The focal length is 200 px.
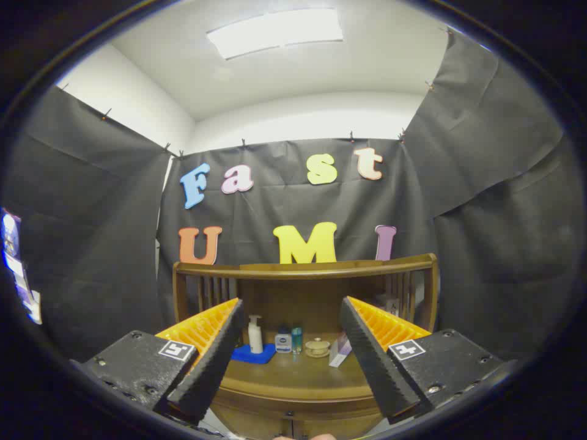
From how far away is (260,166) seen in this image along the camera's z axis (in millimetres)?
1192

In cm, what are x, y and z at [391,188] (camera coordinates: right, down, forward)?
(57.6, -21.4, 104.2)

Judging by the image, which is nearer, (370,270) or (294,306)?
(370,270)

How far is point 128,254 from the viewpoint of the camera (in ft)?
2.610

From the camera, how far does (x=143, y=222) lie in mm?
952

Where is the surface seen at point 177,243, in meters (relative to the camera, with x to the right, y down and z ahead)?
(-0.714, 0.164, 1.054)

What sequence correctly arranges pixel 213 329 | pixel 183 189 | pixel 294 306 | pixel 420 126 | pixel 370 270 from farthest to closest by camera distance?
pixel 183 189 → pixel 420 126 → pixel 294 306 → pixel 370 270 → pixel 213 329

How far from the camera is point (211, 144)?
1845 mm

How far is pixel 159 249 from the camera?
1.030 meters

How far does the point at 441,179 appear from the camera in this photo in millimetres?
799

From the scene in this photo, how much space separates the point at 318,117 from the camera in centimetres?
162.4

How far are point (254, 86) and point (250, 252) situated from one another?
6.849 feet

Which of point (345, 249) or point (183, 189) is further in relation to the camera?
point (183, 189)

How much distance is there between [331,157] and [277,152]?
0.355 metres

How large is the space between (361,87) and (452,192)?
1.851m

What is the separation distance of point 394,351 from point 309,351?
63.5 cm

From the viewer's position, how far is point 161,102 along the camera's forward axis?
146.9 centimetres

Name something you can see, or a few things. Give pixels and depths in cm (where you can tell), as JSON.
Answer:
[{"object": "wooden cabinet", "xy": [299, 391]}, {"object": "slatted wooden rail", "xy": [303, 268]}, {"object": "small lidded bowl", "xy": [317, 348], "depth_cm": 51.6}, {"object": "white pump bottle", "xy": [255, 335], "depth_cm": 56.0}, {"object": "small clear bottle", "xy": [283, 340]}]
